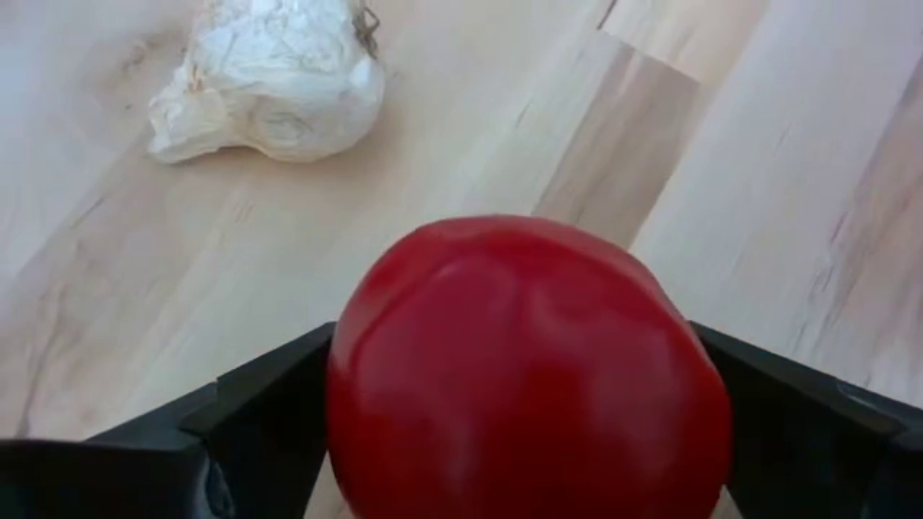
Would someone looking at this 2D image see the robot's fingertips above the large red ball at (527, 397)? Yes.
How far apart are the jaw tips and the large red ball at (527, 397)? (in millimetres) 42 millimetres from the fingertips.
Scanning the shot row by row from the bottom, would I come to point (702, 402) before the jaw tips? Yes.
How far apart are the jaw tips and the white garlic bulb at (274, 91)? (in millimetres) 77 millimetres from the fingertips.
